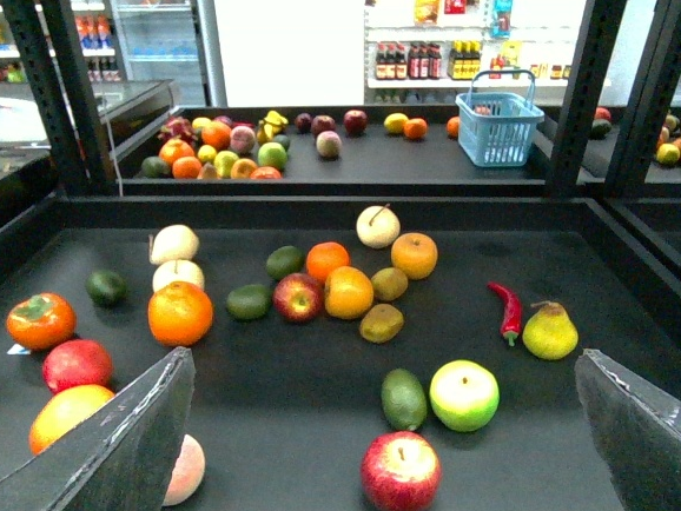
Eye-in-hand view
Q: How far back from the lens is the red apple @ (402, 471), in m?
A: It's 0.470m away.
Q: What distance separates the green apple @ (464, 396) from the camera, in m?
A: Maybe 0.563m.
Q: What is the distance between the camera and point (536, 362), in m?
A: Roughly 0.684m from the viewpoint.
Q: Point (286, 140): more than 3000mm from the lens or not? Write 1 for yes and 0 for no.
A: 0
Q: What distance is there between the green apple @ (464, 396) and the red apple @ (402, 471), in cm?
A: ~13.7cm
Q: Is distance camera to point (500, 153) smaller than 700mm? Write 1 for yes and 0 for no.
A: 0
